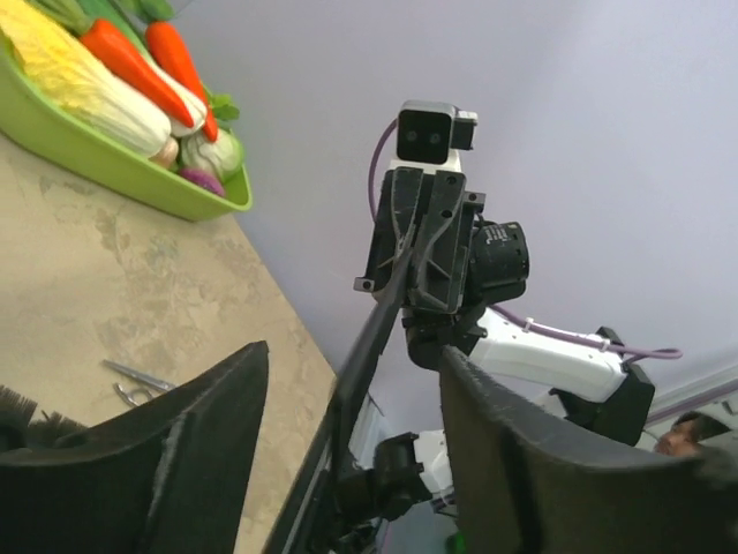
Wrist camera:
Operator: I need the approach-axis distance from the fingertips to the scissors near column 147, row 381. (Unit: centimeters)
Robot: 14.7 cm.
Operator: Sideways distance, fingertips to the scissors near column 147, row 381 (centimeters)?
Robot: 22.4 cm left.
